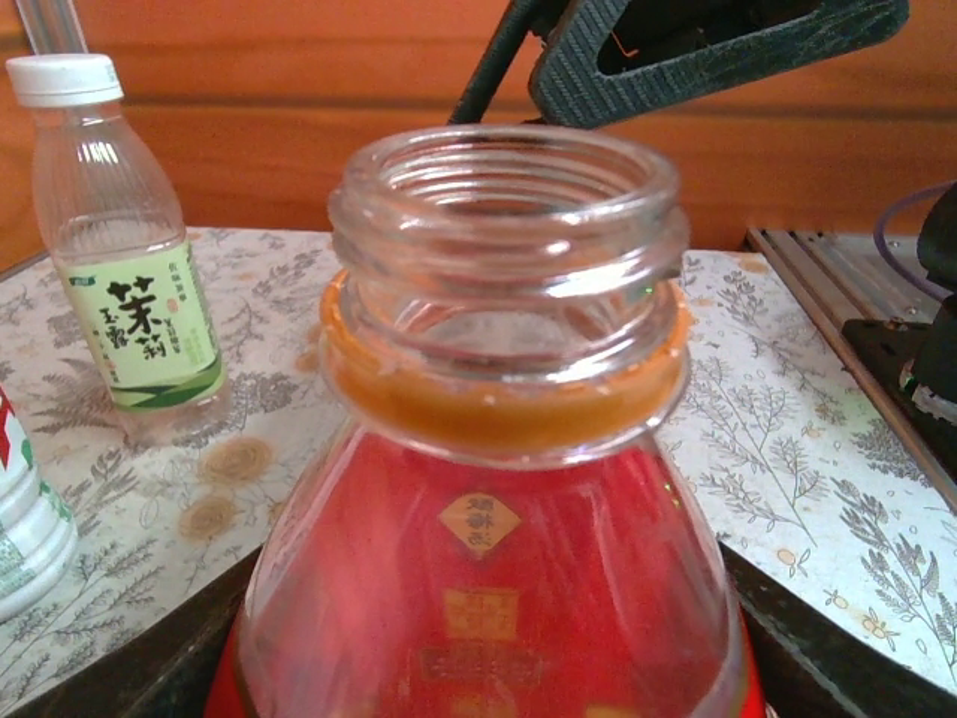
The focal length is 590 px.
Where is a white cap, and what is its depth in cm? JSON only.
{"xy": [48, 81], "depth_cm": 24.1}
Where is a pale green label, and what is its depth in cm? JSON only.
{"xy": [141, 305], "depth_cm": 28.9}
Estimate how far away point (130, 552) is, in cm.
27.5
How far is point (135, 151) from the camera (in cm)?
27.5
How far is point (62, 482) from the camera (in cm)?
31.4
